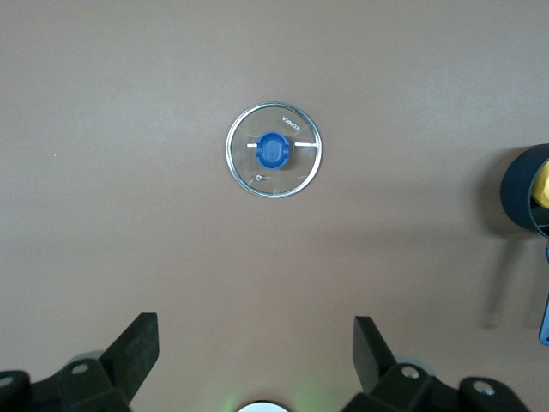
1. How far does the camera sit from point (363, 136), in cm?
59.7
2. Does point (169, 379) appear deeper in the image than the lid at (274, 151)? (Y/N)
Y.
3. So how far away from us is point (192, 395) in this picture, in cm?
71.4
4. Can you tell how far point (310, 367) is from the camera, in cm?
68.9
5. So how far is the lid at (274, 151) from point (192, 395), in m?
0.555
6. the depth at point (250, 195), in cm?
62.6
